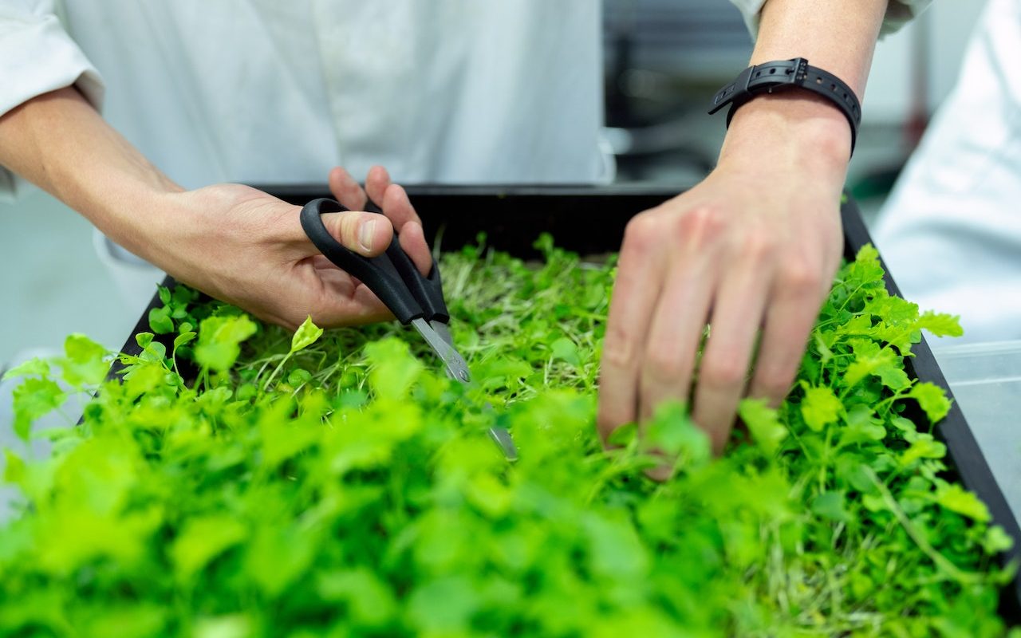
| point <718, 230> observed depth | 44.4 centimetres. |
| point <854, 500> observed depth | 47.9 centimetres. |
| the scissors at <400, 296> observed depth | 54.7 centimetres. |
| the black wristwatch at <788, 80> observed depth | 53.0 centimetres. |
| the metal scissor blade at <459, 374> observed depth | 54.5 centimetres. |
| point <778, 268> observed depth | 44.6 centimetres. |
